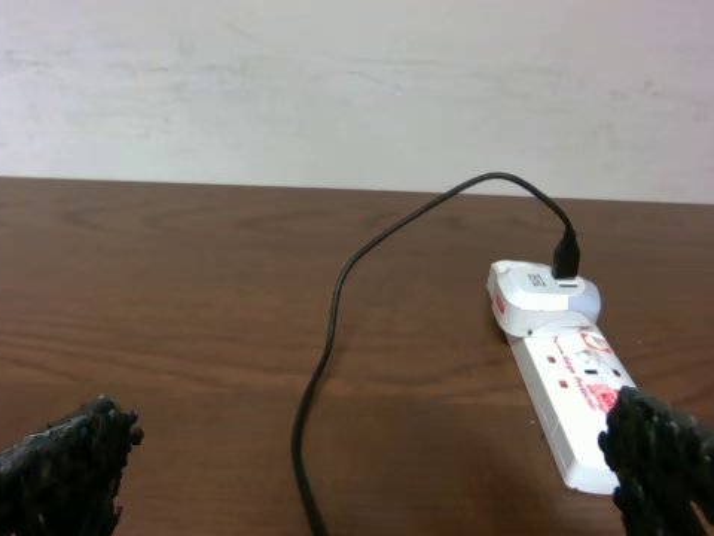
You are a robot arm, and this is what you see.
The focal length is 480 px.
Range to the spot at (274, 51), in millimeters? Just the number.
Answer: 535
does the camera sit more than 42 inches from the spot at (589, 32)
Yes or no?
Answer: no
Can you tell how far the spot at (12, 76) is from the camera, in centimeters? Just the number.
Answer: 55.0
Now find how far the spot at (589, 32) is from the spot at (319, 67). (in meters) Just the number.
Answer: 0.299
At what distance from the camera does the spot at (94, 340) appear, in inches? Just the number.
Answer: 14.1
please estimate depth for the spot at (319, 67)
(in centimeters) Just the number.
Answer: 54.4
